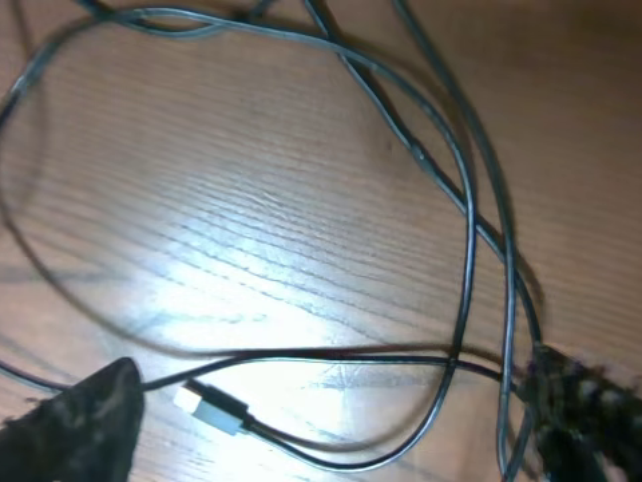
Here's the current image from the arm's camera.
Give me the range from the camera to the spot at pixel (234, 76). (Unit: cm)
About 20.7 centimetres.

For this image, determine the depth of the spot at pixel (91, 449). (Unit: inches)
About 2.8 inches.

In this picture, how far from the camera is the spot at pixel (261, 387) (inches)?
About 9.5 inches.

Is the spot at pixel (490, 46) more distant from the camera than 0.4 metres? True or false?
False.

